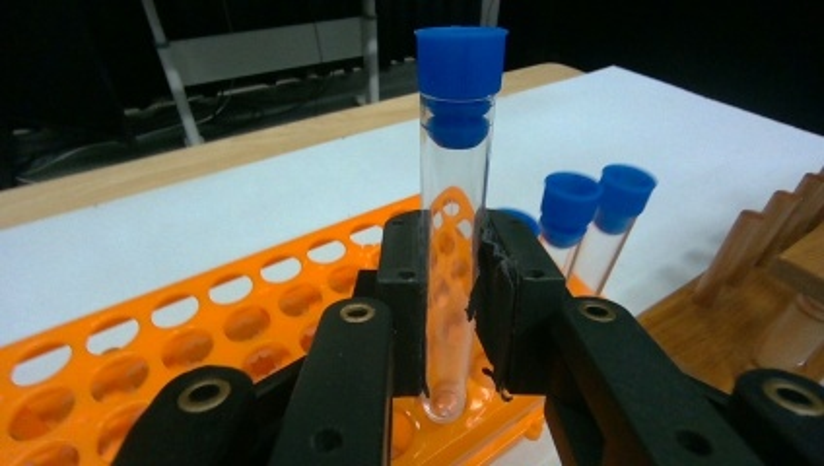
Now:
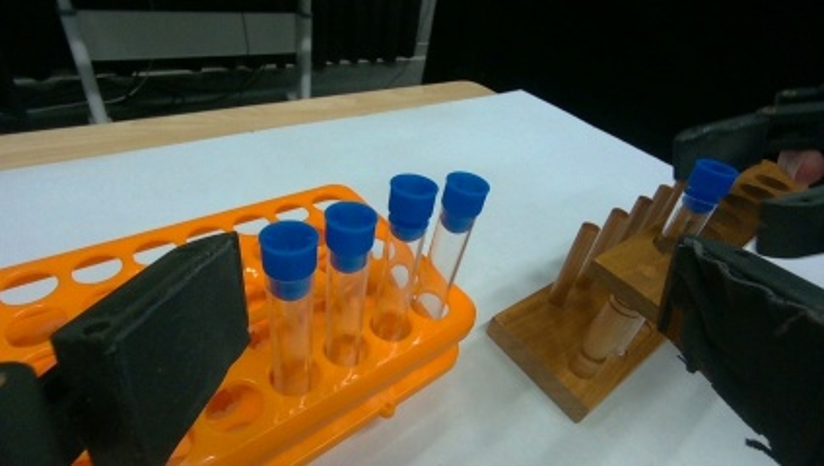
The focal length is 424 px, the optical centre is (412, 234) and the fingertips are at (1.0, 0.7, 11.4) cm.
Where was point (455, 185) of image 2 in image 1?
[614, 181]
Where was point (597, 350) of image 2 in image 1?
[777, 361]
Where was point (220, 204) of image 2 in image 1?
[328, 216]
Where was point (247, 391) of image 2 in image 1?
[399, 416]
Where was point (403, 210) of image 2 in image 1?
[560, 213]
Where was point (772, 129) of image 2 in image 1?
out of view
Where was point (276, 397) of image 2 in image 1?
[427, 422]
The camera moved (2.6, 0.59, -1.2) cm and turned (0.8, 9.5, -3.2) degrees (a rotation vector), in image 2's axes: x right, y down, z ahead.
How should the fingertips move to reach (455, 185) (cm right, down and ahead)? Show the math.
Match in image 1: (614, 181)
Lens distortion: small
Without the rotation = (614, 181) rotated by (-0.8, -9.5, 3.2) degrees = (535, 199)
Shift in x = 535 - 455 = 80 px
Pixels from centre = 535 - 412 = 123 px
Depth = (focal length * move right - pixels from centre * move ahead) / shift = (424 * 2.6 - 123 * (-1.2)) / 80 = (1102.4 - (-147.6)) / 80 = 1250 / 80 = 15.6 cm
Right of the camera = (x - centre x) * depth / focal length = (455 - 412) * 15.6 / 424 = 1.6 cm
Down from the camera = (y - centre y) * depth / focal length = (185 - 234) * 15.6 / 424 = -1.8 cm
From the fingertips = (right, down, depth) - fingertips = (1.6, -1.8, 15.6) - (1.0, 0.7, 11.4) = (0.6, -2.5, 4.2) cm
Would closing now pinch that exact spot? no
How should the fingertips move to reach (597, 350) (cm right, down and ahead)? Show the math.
Match in image 1: (777, 361)
Lens distortion: small
Without the rotation = (777, 361) rotated by (-0.8, -9.5, 3.2) degrees = (664, 369)
Shift in x = 664 - 597 = 67 px
Pixels from centre = 664 - 412 = 252 px
Depth = (focal length * move right - pixels from centre * move ahead) / shift = (424 * 2.6 - 252 * (-1.2)) / 67 = (1102.4 - (-302.4)) / 67 = 1404.8 / 67 = 21.0 cm
Right of the camera = (x - centre x) * depth / focal length = (597 - 412) * 21.0 / 424 = 9.2 cm
Down from the camera = (y - centre y) * depth / focal length = (350 - 234) * 21.0 / 424 = 5.7 cm
From the fingertips = (right, down, depth) - fingertips = (9.2, 5.7, 21.0) - (1.0, 0.7, 11.4) = (8.2, 5.0, 9.6) cm
Would closing now pinch that exact spot? no
